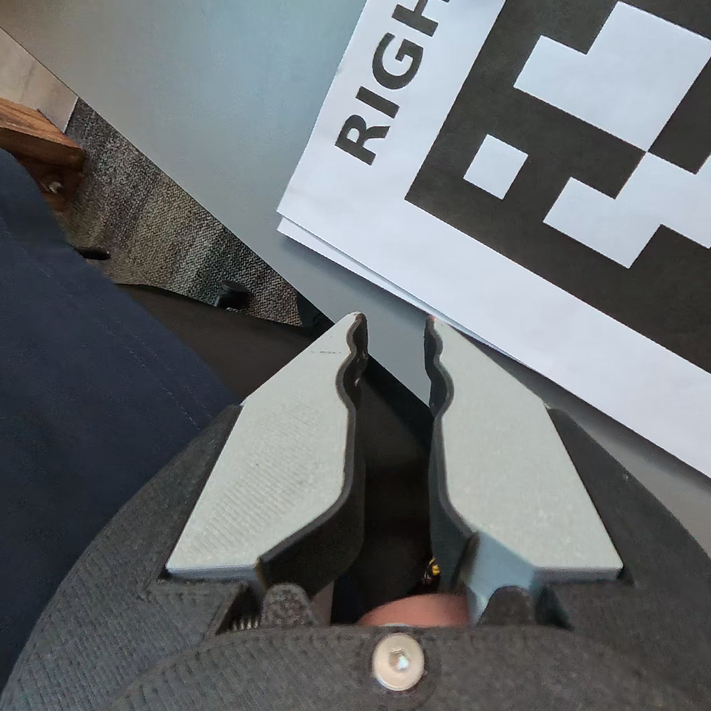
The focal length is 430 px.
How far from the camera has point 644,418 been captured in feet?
0.533

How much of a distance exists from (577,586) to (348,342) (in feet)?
0.256

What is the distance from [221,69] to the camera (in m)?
0.216

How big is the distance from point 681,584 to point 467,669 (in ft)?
0.115

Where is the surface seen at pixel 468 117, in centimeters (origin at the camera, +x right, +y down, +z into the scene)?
(4.7, -9.6, 17.5)

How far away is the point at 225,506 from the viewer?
0.074 meters

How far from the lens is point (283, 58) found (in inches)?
7.98

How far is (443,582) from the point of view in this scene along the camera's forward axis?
7.9 centimetres

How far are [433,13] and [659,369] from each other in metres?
0.168

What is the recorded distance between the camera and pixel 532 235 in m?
0.171

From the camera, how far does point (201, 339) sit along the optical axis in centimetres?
23.1

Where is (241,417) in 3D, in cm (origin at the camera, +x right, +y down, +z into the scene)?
(-2.4, 1.3, 9.4)

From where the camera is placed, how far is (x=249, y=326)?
265 mm

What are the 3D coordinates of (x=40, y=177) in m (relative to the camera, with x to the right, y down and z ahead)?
(-0.744, -0.423, 1.126)

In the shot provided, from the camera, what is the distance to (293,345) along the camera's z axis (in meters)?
0.265
